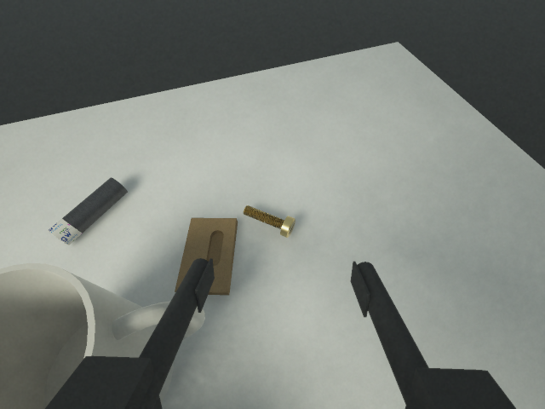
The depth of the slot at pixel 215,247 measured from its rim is 0.6 cm.
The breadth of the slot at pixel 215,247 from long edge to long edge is 1.2 cm.
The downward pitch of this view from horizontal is 57 deg.
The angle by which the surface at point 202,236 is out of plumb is 90 deg.
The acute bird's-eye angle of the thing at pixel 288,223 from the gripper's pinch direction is 24 deg.
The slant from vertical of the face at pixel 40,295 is 0 deg.
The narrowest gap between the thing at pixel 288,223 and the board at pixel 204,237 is 0.7 cm.
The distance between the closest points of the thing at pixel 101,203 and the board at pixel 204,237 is 7.8 cm.
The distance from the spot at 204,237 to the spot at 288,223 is 7.6 cm.
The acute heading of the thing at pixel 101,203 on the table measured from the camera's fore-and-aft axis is 35 deg.
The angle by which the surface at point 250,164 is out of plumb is 90 deg.
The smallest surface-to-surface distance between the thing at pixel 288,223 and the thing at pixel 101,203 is 12.4 cm.
